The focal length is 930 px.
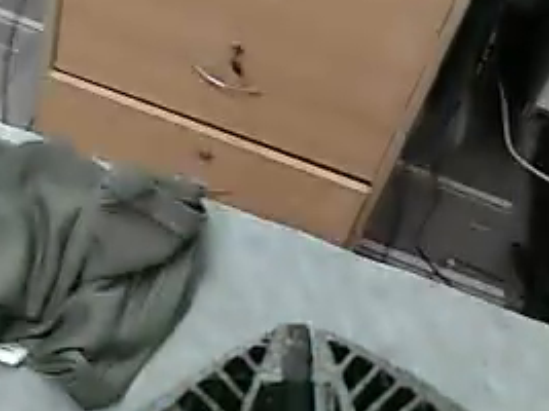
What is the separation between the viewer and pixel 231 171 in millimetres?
1399

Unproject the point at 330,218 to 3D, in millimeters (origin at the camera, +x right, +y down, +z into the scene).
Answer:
(84, 20, 1420)

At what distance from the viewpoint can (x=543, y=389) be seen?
573mm

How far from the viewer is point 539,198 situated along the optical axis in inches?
63.12

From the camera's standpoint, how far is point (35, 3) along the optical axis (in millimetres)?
1726

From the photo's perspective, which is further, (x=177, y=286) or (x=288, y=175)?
(x=288, y=175)

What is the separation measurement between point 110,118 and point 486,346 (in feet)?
2.958

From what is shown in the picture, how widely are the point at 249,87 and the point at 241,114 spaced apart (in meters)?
0.050

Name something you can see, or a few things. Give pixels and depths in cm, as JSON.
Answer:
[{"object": "wooden drawer cabinet", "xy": [251, 13], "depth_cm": 121.9}, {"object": "olive shirt", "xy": [5, 247], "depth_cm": 52.1}]

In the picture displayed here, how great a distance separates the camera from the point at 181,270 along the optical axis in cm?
55.5

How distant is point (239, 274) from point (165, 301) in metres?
0.059

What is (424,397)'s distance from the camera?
11.0 cm

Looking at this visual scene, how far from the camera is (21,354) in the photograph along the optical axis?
19.79 inches

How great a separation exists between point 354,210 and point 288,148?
0.140 meters

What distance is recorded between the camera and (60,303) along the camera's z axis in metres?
0.521

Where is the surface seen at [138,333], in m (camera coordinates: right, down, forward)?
(-0.074, 0.070, 0.521)
